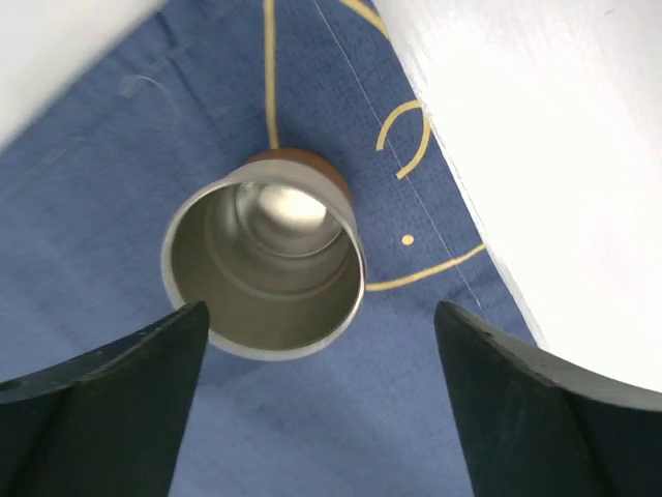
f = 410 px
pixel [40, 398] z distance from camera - 6.3 centimetres
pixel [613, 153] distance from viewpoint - 20.7 centimetres
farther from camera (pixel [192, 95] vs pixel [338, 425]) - Pixel [338, 425]
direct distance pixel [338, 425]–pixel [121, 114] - 24.3 centimetres
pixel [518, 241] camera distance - 22.9 centimetres
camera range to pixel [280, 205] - 22.5 centimetres
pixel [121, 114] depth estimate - 20.8 centimetres
